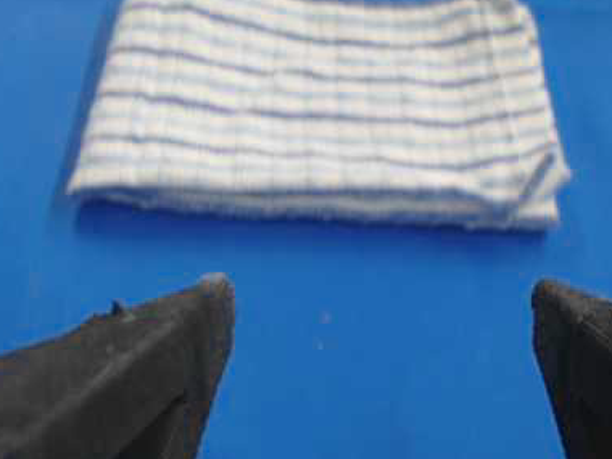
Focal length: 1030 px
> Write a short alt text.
Folded striped towel on a blue surface
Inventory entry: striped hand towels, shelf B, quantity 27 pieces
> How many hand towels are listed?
27 pieces
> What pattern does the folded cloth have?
It is pale with darker bluish stripes and fainter crossing lines.
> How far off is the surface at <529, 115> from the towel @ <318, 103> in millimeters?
87 millimetres
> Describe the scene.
A folded, striped, whitish towel lies on a bright blue surface near the top of the view. Two dark gripper fingers reach in from the lower left and lower right corners, with empty surface between them and the towel.
